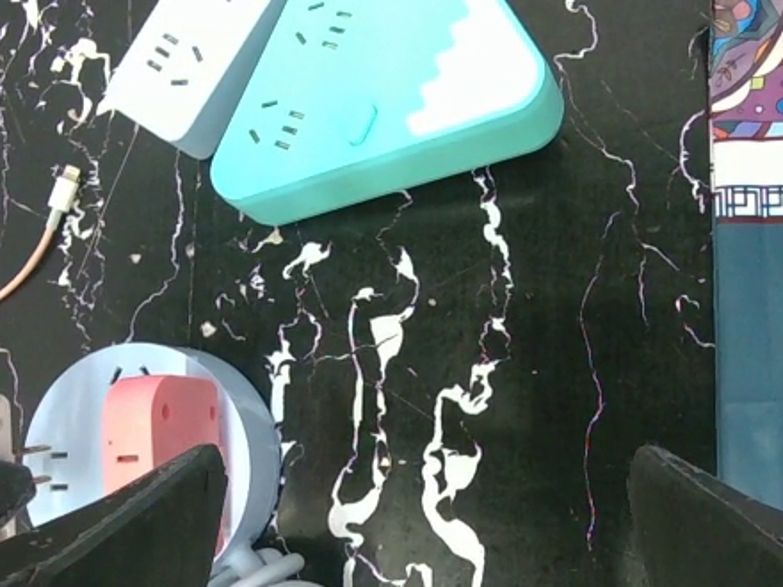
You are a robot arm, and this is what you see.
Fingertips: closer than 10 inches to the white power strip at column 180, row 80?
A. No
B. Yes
B
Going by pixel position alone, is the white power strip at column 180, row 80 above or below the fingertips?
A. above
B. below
A
